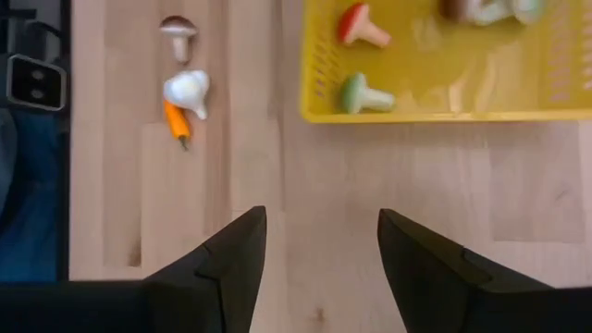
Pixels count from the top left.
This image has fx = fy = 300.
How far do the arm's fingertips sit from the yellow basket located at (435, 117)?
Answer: 8.4 centimeters
